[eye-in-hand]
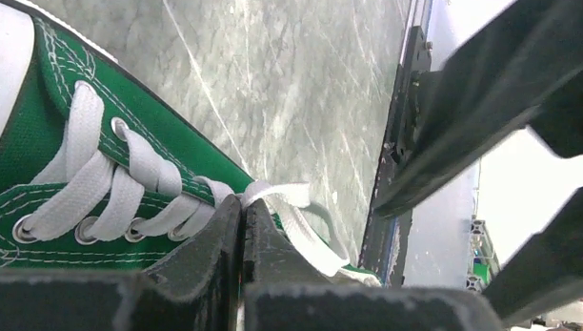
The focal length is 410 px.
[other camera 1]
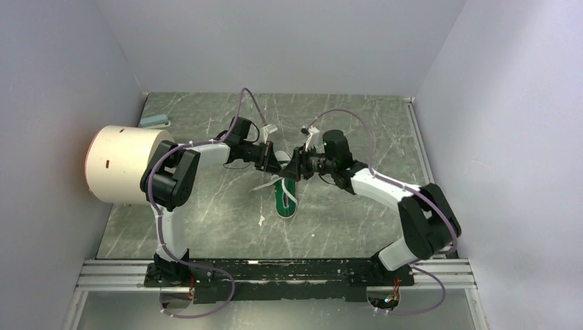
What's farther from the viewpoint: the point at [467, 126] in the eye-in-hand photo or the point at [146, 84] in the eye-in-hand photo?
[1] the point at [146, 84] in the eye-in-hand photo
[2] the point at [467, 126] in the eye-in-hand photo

1

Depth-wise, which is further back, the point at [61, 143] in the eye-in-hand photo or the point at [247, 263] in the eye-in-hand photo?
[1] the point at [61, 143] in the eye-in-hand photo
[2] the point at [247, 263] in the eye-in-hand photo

1

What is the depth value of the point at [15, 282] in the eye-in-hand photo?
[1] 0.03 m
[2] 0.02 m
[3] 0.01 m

1

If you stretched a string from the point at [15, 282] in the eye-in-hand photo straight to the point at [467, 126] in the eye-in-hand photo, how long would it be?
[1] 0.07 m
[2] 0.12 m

2

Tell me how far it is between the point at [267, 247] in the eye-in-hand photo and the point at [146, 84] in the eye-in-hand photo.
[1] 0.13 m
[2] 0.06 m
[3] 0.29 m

1

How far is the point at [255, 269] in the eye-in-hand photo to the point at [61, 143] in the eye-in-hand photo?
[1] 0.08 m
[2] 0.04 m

1

